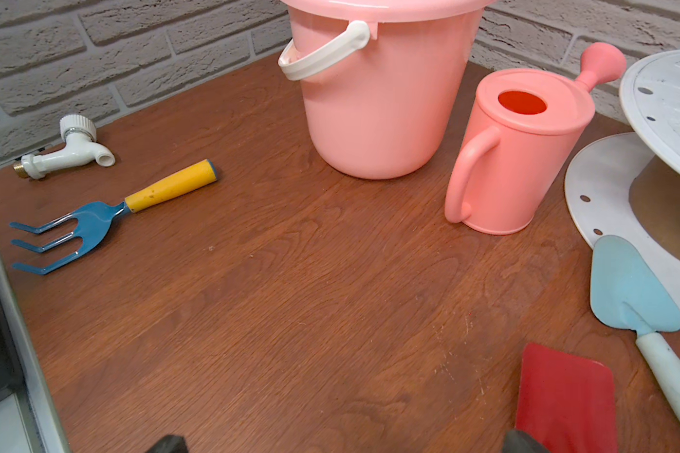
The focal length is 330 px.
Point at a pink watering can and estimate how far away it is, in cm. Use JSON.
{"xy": [532, 109], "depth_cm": 29.0}
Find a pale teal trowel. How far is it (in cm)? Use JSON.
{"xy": [629, 298], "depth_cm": 29.1}
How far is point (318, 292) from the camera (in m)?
0.311
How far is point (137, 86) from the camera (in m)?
0.566
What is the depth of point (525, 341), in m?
0.281
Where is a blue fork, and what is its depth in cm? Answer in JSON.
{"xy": [94, 217], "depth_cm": 36.4}
